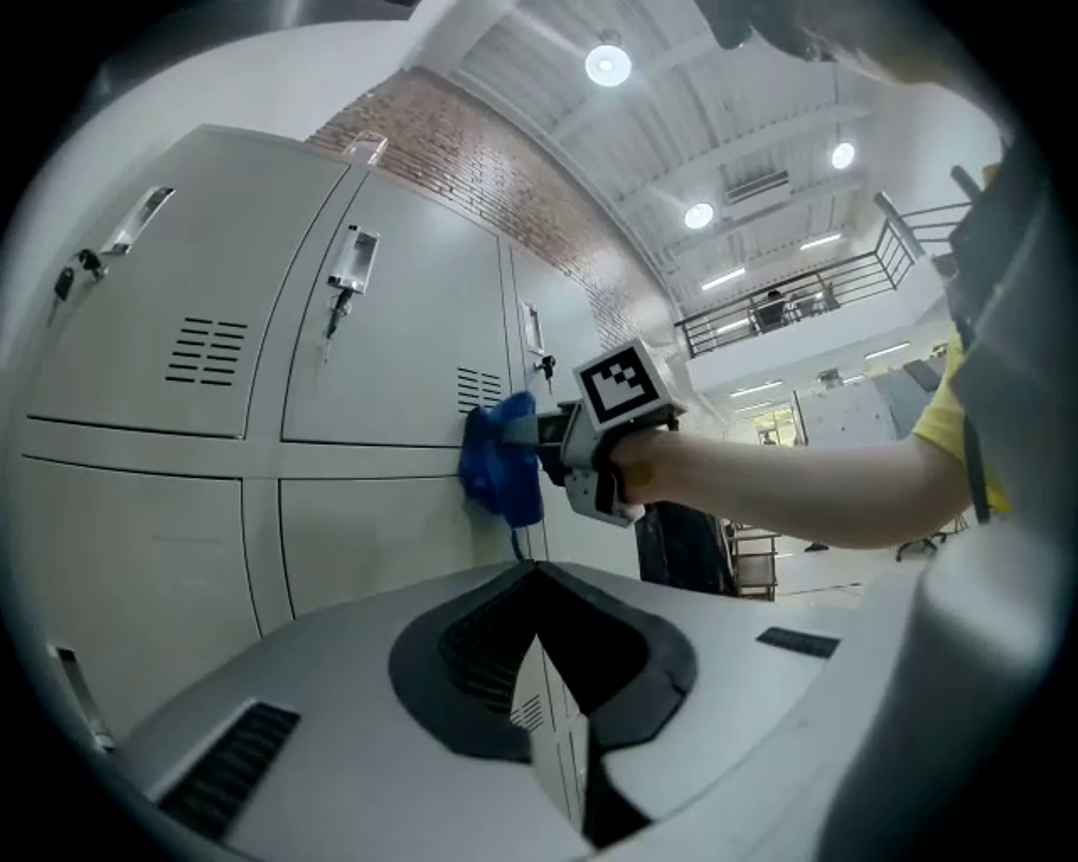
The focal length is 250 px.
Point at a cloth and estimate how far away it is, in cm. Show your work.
Location: (504, 455)
Endpoints: (494, 406), (502, 517)
Size in pixels = sqrt((502 - 494)^2 + (517 - 406)^2) = 111 px
Actual size: about 13.0 cm
Depth = focal length * actual size / size in pixels = 250 * 13.0 / 111 = 29.3 cm
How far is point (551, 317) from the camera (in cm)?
49.4
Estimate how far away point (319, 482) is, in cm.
17.1
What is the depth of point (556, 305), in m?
0.52
